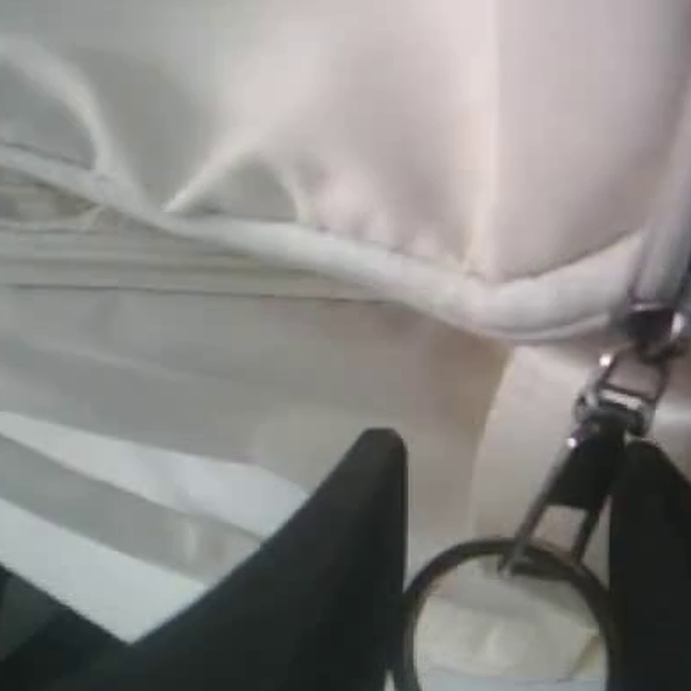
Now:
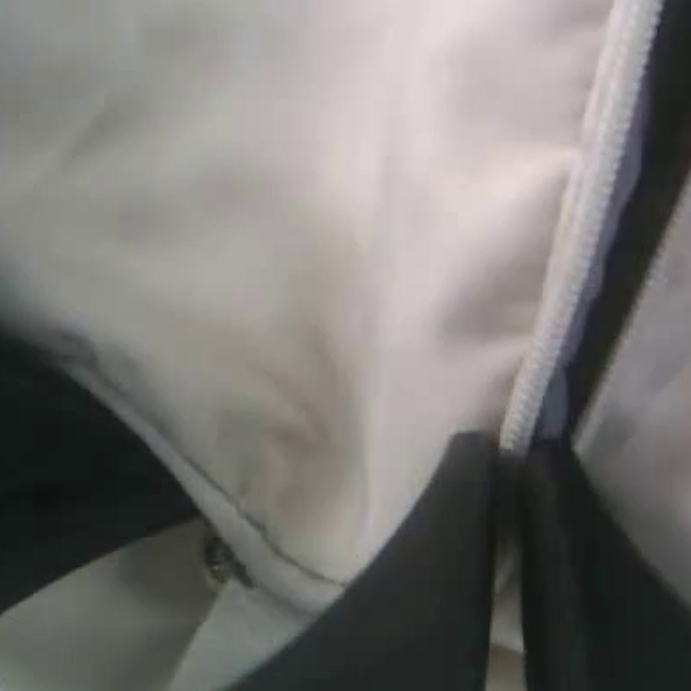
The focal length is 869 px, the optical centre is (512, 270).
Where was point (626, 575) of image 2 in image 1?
on the gripper
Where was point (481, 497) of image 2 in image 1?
on the gripper
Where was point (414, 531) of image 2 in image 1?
on the gripper
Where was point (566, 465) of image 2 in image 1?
on the gripper
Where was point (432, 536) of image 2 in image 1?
on the gripper
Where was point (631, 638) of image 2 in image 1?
on the gripper
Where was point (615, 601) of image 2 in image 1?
on the gripper
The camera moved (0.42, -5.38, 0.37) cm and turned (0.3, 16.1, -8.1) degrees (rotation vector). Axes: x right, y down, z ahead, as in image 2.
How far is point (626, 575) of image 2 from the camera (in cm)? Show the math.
Match in image 1: it moves with the camera, so can't triangulate
Estimated depth ≈ 8.3 cm
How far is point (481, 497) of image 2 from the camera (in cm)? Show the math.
Match in image 1: it moves with the camera, so can't triangulate
Estimated depth ≈ 9.7 cm
